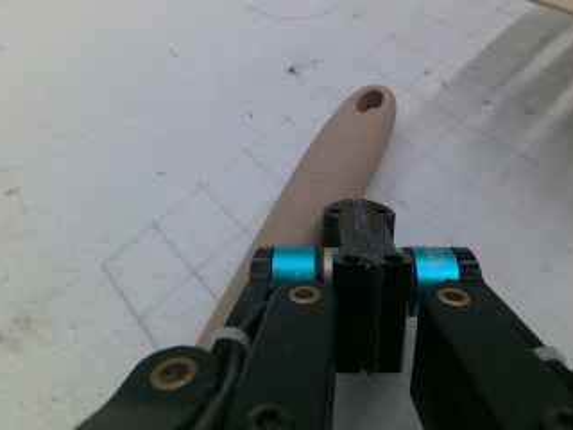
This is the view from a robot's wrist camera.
At what distance from the camera does the spot at (321,61) appear? No need to be exact. Reply in plain English.

From the lens, the spot at (321,61) is about 16 centimetres away.

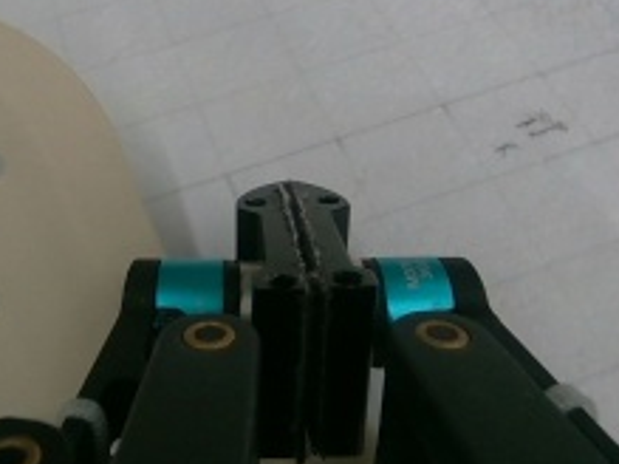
At what distance from the camera does the spot at (464,394) appear? No need to be exact. Reply in plain English.

From the lens, the spot at (464,394) is about 6 centimetres away.

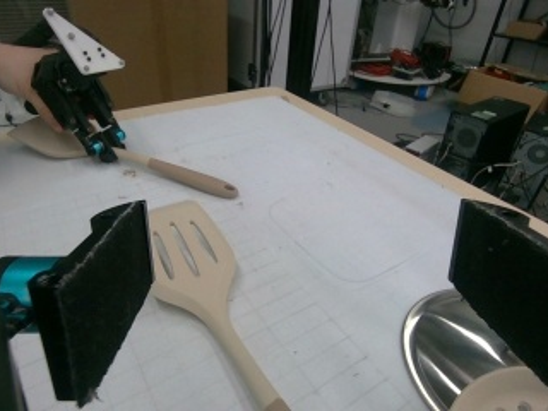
At what distance from the camera does the spot at (293,47) appear? No need to be exact. Reply in plain English.

From the lens, the spot at (293,47) is about 147 centimetres away.

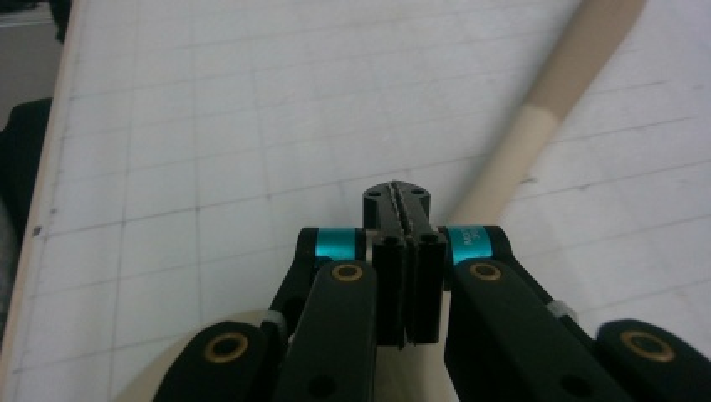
At what distance from the camera does the spot at (165,203) appear? No need to be exact. Reply in plain English.

From the lens, the spot at (165,203) is about 12 centimetres away.

